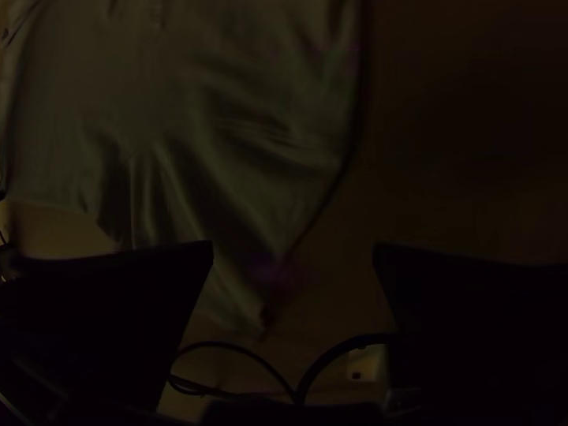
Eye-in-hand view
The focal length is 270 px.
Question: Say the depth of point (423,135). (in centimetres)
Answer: 13.9 cm.

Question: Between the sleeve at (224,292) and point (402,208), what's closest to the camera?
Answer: Point (402,208).

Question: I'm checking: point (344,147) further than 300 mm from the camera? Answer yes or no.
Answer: No.

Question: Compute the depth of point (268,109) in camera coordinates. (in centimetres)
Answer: 15.5 cm.

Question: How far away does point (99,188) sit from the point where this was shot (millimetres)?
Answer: 197 mm.

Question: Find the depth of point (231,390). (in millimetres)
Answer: 246 mm.

